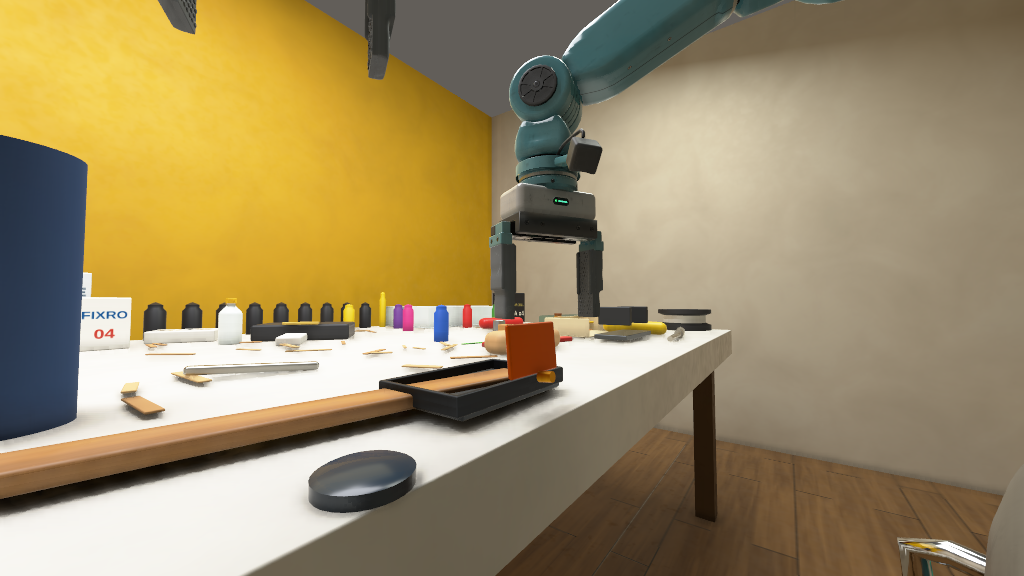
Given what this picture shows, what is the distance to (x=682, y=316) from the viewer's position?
153.3 centimetres

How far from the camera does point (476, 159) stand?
3300mm

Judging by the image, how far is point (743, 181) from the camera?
7.422 ft

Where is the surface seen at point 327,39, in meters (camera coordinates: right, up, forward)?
(-1.115, 1.501, 2.237)

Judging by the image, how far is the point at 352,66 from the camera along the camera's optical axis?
236.3 cm

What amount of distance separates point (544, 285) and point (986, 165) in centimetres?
241.7

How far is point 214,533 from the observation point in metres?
0.19

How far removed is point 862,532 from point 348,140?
10.231ft

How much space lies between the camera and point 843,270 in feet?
6.49

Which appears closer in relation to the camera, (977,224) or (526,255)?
(977,224)

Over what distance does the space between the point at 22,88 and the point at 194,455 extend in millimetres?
2053

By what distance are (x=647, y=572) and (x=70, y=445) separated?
1423 millimetres

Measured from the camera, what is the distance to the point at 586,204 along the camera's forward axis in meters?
0.39

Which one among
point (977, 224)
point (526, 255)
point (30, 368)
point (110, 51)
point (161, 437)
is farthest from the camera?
point (526, 255)

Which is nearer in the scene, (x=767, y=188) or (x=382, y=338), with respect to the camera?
(x=382, y=338)

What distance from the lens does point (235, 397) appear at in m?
0.46

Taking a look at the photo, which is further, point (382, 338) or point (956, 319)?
point (956, 319)

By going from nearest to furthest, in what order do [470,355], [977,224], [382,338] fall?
1. [470,355]
2. [382,338]
3. [977,224]

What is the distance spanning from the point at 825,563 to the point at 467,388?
156.0 centimetres

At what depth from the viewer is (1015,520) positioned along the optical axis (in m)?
0.07

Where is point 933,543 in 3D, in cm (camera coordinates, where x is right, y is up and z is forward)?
(13.4, -8.1, 11.7)

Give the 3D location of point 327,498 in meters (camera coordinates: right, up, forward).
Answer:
(-0.103, -0.118, 0.207)

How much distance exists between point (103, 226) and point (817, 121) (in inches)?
135.95
